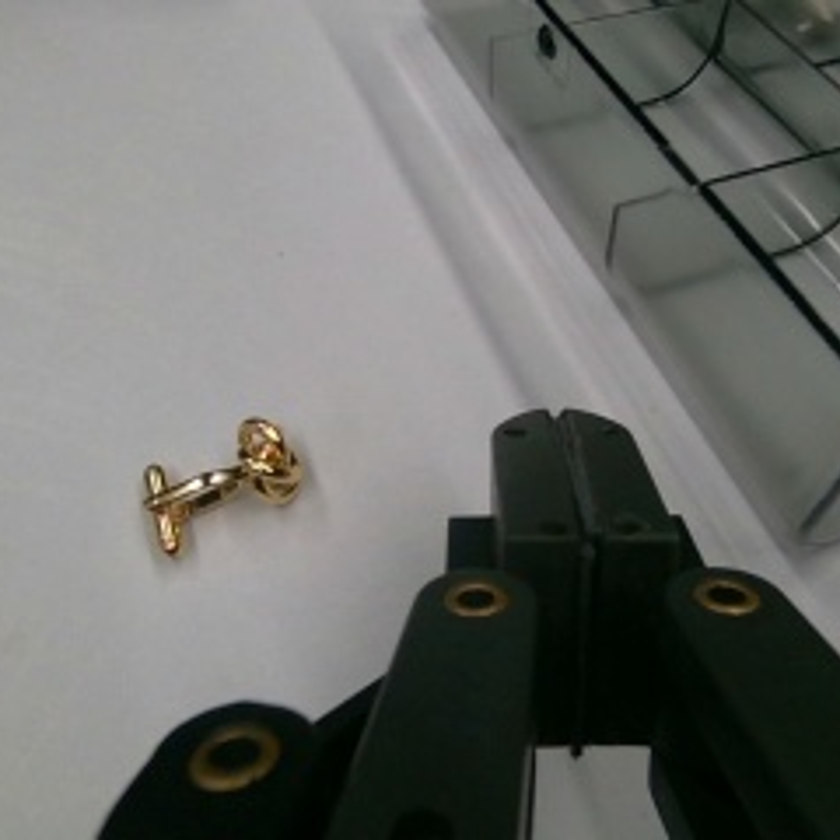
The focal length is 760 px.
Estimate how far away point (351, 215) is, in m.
0.170
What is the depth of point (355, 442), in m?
0.135
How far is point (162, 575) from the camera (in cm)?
12.0
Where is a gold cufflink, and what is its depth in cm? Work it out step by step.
Position in the image: (267, 470)
Edge pixels: (153, 515), (291, 448)
Size in pixels = √((291 − 153)² + (515 − 448)²) = 153 px
Real size ≈ 2.5 cm
Depth = focal length × real size / size in pixels = 760 × 2.5 / 153 = 12.4 cm
